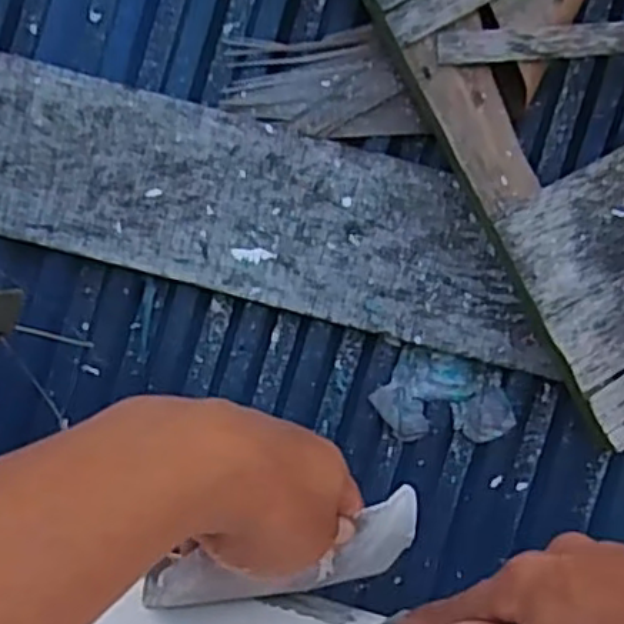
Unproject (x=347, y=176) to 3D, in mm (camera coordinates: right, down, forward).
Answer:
(41, -150, 977)

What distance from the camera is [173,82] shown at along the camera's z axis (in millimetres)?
1019

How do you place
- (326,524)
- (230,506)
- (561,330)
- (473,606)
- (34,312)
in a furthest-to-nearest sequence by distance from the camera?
(34,312) > (561,330) > (473,606) > (326,524) > (230,506)

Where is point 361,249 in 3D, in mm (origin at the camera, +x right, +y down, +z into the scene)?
(56, -69, 966)

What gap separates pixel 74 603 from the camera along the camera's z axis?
0.23m

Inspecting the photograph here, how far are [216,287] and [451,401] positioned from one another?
0.30 m

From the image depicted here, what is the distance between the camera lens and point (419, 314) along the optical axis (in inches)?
37.90

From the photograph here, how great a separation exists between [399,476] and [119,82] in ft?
1.81

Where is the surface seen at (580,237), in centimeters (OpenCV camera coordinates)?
(28.5, -7.8, 90.9)

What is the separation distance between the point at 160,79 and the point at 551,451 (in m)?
0.63

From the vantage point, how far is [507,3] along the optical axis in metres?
0.94

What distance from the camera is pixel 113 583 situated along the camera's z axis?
0.809 ft

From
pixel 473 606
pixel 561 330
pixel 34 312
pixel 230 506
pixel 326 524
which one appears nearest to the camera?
pixel 230 506

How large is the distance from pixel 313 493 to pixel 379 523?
0.10 metres

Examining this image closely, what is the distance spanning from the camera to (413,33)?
93.1 cm

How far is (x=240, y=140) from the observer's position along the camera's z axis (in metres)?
0.98

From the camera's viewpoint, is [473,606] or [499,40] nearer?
[473,606]

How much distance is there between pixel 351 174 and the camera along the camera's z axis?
3.207 feet

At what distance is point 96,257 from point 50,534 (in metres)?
0.79

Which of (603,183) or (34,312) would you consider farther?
(34,312)

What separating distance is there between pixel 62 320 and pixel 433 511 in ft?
1.60

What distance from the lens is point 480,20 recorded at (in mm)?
940
